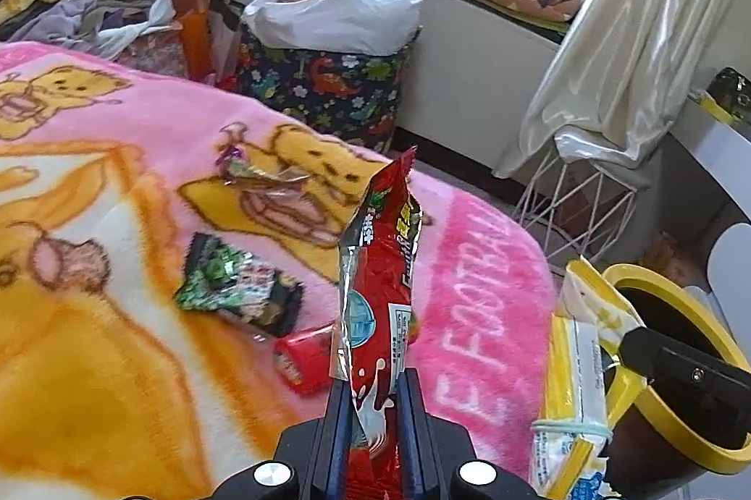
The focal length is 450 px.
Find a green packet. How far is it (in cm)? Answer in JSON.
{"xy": [240, 291], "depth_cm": 25.6}
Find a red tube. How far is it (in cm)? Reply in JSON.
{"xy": [301, 359], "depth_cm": 23.0}
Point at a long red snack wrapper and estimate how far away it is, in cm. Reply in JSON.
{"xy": [381, 265], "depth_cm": 12.8}
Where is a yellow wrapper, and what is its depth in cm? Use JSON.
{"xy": [576, 396], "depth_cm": 16.0}
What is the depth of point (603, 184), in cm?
120.8
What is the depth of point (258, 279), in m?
0.265
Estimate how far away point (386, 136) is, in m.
1.356
